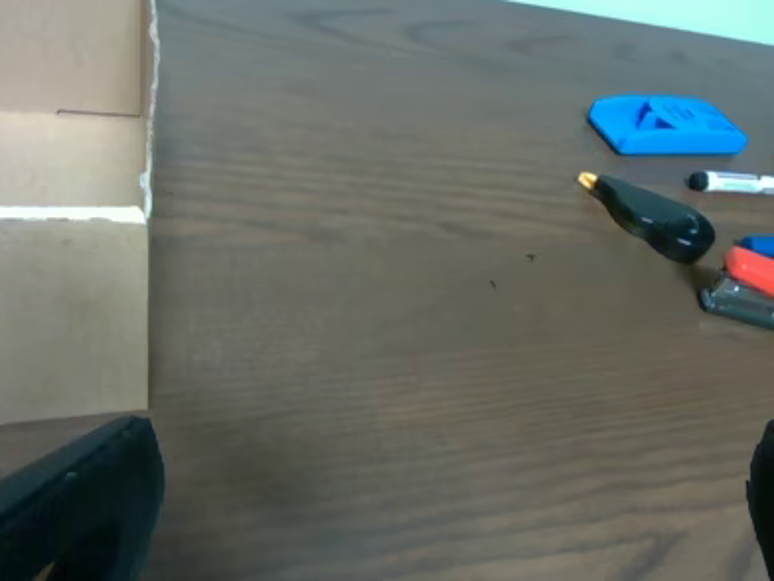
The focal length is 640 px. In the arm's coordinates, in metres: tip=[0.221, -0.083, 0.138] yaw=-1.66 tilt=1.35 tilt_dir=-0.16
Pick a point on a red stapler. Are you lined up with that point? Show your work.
Red stapler: at (765, 293)
Spot straight below the gripper: below the picture
Error right in the picture ≈ 0.234 m
Error up in the picture ≈ 0.216 m
Picture right, in the arm's axes = (cos(yaw), sin(yaw)) = (cos(-1.66), sin(-1.66)) = (-0.089, -0.996)
Picture up, in the arm's axes = (-sin(yaw), cos(yaw)) = (0.996, -0.089)
Move = error right × picture right + error up × picture up = 0.234 × (-0.089, -0.996) + 0.216 × (0.996, -0.089) = (0.194, -0.252) m
New position = tip + move = (0.221, -0.083) + (0.194, -0.252) = (0.415, -0.335) m
Distance to move = √(0.194² + (-0.252)²) = 0.318 m
Lined up (within 0.02 m)? 0.318 ≥ 0.02, so no
